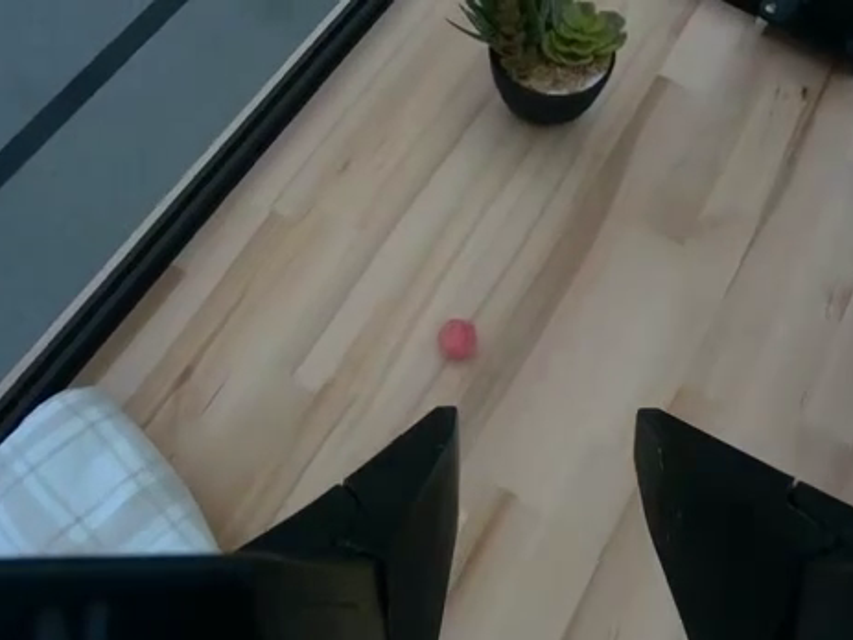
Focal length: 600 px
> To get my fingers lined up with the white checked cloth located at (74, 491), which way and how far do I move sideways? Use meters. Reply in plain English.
The side offset from the fingertips to the white checked cloth works out to 0.257 metres to the left.
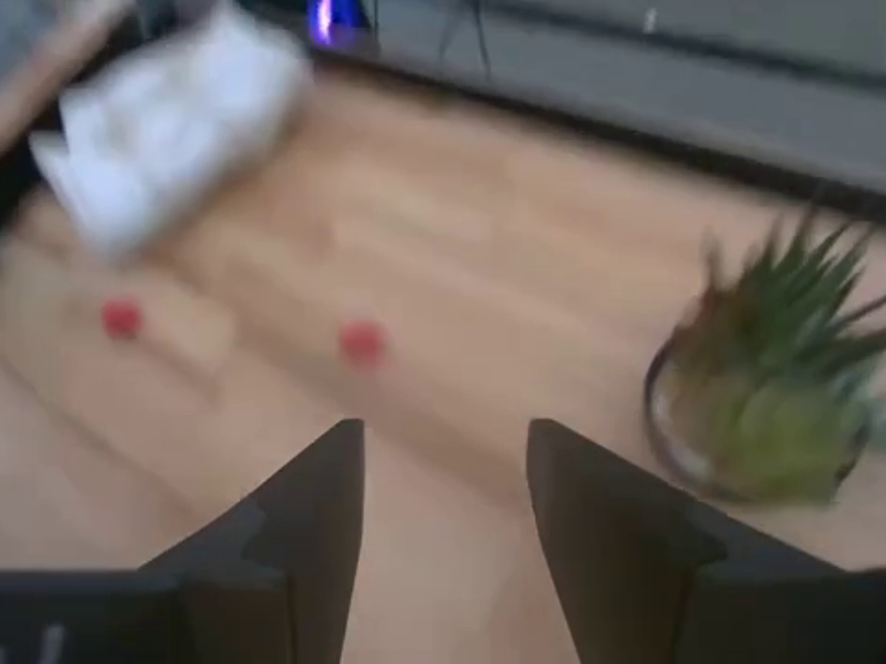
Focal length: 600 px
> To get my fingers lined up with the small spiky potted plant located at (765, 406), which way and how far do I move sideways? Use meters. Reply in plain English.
The side offset from the fingertips to the small spiky potted plant works out to 0.164 metres to the right.
